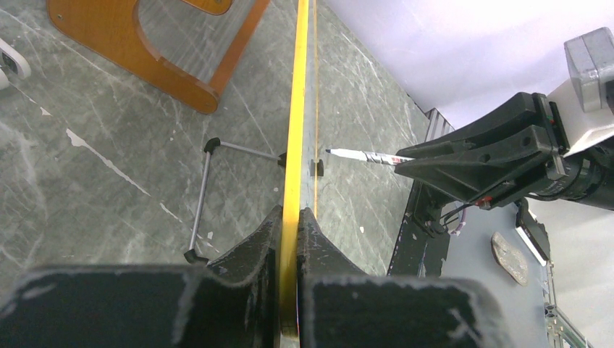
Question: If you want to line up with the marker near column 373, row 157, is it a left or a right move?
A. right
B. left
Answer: A

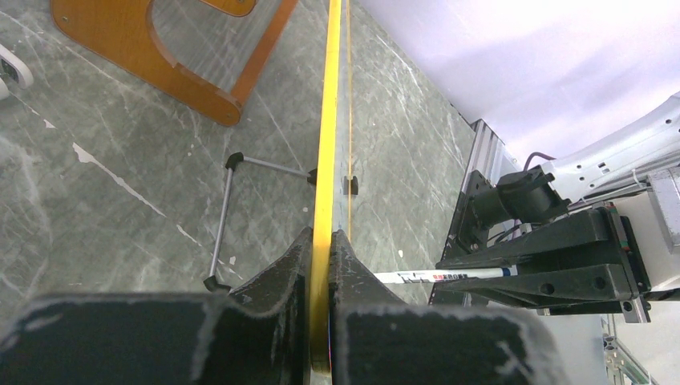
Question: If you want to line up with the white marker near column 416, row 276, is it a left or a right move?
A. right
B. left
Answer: A

